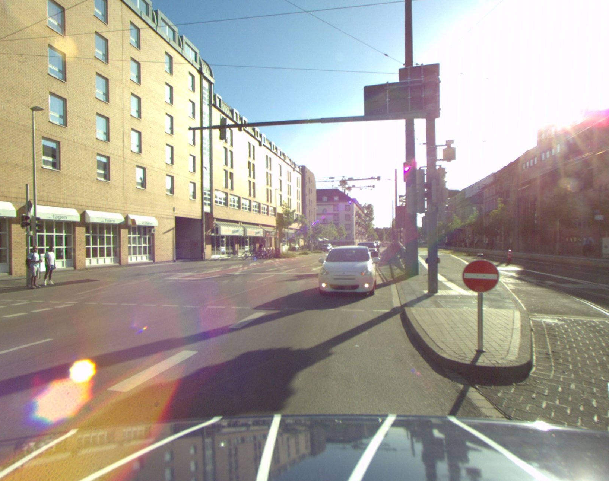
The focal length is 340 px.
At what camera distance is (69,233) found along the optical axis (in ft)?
66.0

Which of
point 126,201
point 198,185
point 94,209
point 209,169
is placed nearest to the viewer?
point 94,209

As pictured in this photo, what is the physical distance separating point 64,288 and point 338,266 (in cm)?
1236

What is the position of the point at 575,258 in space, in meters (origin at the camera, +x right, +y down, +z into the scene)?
(16.54, 1.16, 22.48)

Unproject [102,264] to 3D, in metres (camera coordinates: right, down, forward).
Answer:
(-14.11, 1.66, 22.33)

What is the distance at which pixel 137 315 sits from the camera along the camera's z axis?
8.23 meters

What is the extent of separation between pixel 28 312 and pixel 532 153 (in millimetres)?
78557

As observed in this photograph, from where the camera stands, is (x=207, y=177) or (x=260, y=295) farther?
(x=207, y=177)

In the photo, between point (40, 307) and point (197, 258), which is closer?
point (40, 307)

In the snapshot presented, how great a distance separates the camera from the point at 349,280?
34.0 feet

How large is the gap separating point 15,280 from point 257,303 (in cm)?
1456

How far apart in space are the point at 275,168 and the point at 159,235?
3426 cm

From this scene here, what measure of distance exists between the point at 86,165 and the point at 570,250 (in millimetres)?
36146

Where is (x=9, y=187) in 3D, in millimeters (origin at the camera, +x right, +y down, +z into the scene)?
(-15330, -2705, 16248)

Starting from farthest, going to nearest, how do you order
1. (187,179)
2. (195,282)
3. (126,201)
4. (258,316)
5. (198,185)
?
(198,185) > (187,179) > (126,201) > (195,282) > (258,316)

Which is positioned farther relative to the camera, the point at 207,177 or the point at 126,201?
the point at 207,177

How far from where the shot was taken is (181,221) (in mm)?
35984

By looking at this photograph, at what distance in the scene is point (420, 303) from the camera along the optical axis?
29.7 feet

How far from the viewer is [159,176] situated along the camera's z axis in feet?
92.2

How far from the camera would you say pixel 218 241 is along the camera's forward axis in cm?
4060

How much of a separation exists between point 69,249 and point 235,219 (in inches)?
944

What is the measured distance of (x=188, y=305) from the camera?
9632mm

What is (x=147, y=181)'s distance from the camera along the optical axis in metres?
26.7
